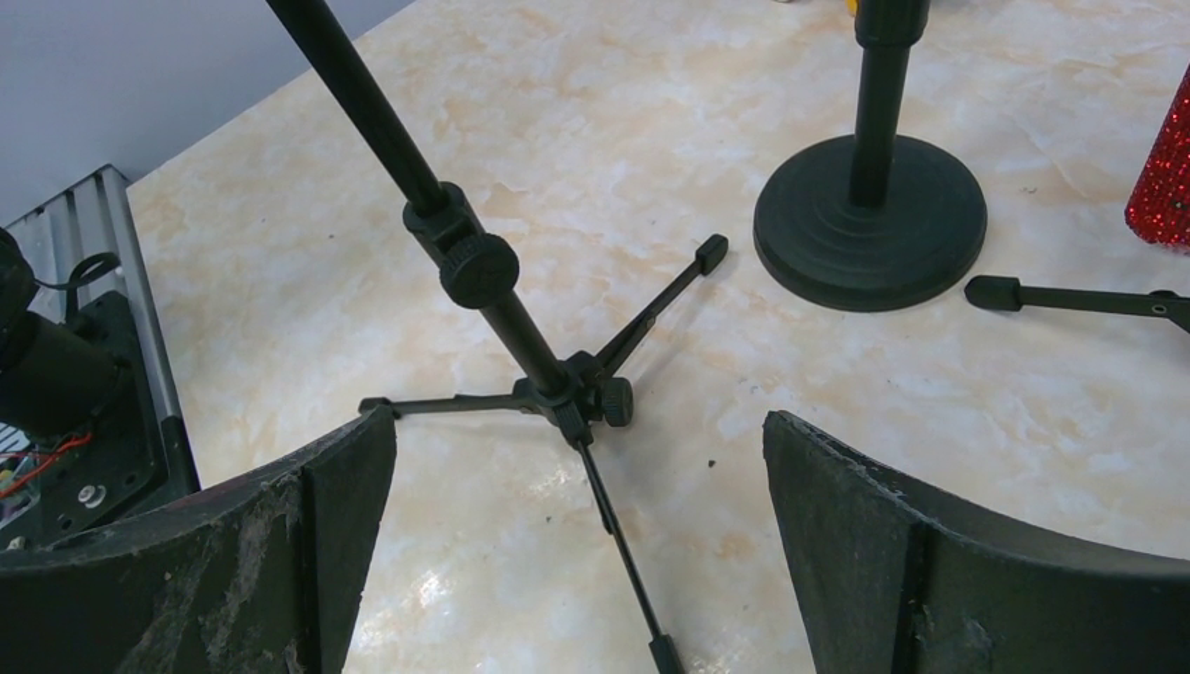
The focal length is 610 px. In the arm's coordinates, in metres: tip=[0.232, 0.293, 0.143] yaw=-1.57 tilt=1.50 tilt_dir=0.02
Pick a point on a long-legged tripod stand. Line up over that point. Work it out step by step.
Long-legged tripod stand: at (571, 389)
Going straight down, the gripper lands at: (664, 569)
Offset right in the picture ≈ -0.027 m
Offset up in the picture ≈ 0.061 m
Picture right, in the arm's axes = (cos(yaw), sin(yaw)) = (cos(-1.57), sin(-1.57)) = (0.001, -1.000)
Picture up, in the arm's axes = (-sin(yaw), cos(yaw)) = (1.000, 0.001)
Move = offset right * picture right + offset up * picture up = -0.027 * (0.001, -1.000) + 0.061 * (1.000, 0.001) = (0.061, 0.027) m
New position = tip + move = (0.232, 0.293) + (0.061, 0.027) = (0.293, 0.320) m
Length of the move = sqrt(0.061^2 + 0.027^2) = 0.067 m
Lined up already (within 0.02 m)? 0.067 >= 0.02, so no
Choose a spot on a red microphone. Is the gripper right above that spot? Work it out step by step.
Red microphone: at (1158, 204)
Going straight down, the gripper lands at: (664, 569)
Offset right in the picture ≈ 0.185 m
Offset up in the picture ≈ 0.083 m
Picture right, in the arm's axes = (cos(yaw), sin(yaw)) = (cos(-1.57), sin(-1.57)) = (0.001, -1.000)
Picture up, in the arm's axes = (-sin(yaw), cos(yaw)) = (1.000, 0.001)
Move = offset right * picture right + offset up * picture up = 0.185 * (0.001, -1.000) + 0.083 * (1.000, 0.001) = (0.083, -0.185) m
New position = tip + move = (0.232, 0.293) + (0.083, -0.185) = (0.315, 0.108) m
Length of the move = sqrt(0.083^2 + (-0.185)^2) = 0.203 m
Lined up (within 0.02 m)? 0.203 >= 0.02, so no
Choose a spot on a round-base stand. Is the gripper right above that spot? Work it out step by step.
Round-base stand: at (860, 259)
Going straight down, the gripper lands at: (664, 569)
Offset right in the picture ≈ 0.107 m
Offset up in the picture ≈ 0.129 m
Picture right, in the arm's axes = (cos(yaw), sin(yaw)) = (cos(-1.57), sin(-1.57)) = (0.001, -1.000)
Picture up, in the arm's axes = (-sin(yaw), cos(yaw)) = (1.000, 0.001)
Move = offset right * picture right + offset up * picture up = 0.107 * (0.001, -1.000) + 0.129 * (1.000, 0.001) = (0.129, -0.107) m
New position = tip + move = (0.232, 0.293) + (0.129, -0.107) = (0.361, 0.186) m
Length of the move = sqrt(0.129^2 + (-0.107)^2) = 0.168 m
Lined up (within 0.02 m)? 0.168 >= 0.02, so no
